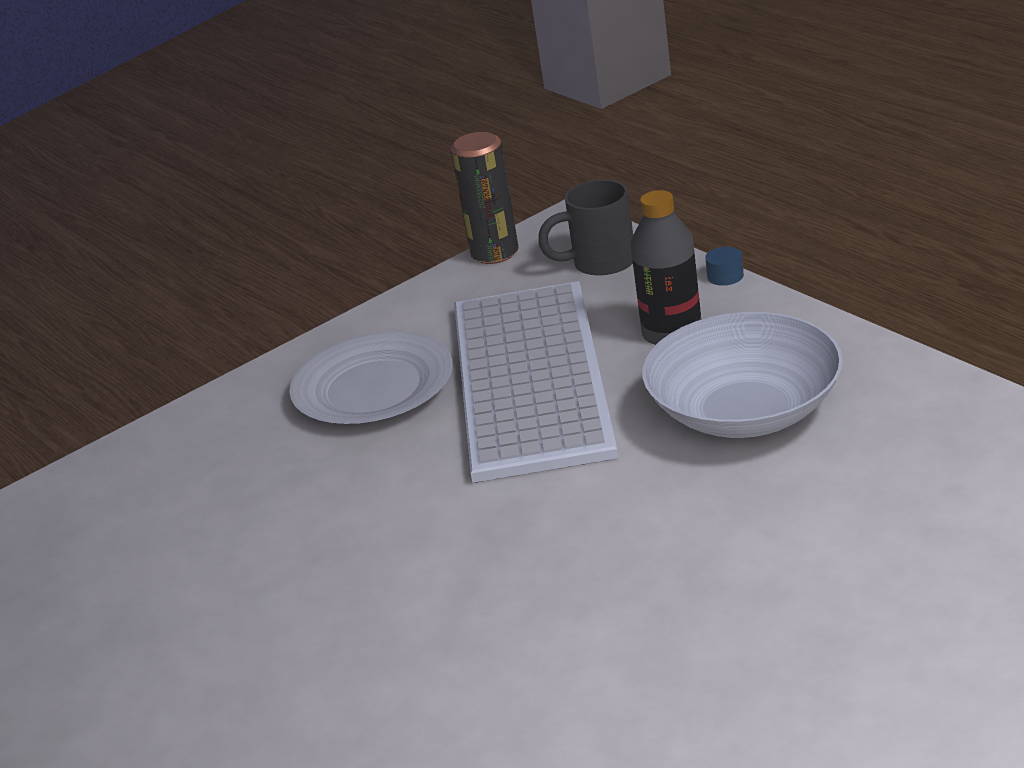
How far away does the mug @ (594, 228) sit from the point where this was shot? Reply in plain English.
It's about 1.74 m away.

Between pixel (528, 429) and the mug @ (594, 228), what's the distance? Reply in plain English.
It's about 0.30 m.

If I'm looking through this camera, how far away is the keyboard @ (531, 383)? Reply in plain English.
Approximately 1.60 m.

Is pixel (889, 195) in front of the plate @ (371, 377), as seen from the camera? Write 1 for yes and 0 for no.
0

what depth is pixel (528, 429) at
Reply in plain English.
The camera is 1.53 m from pixel (528, 429).

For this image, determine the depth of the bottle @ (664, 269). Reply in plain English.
Its depth is about 1.59 m.

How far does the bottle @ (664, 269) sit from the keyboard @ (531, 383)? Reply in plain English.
That's roughly 0.16 m.

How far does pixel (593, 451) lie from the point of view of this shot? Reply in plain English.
1.49 m from the camera.

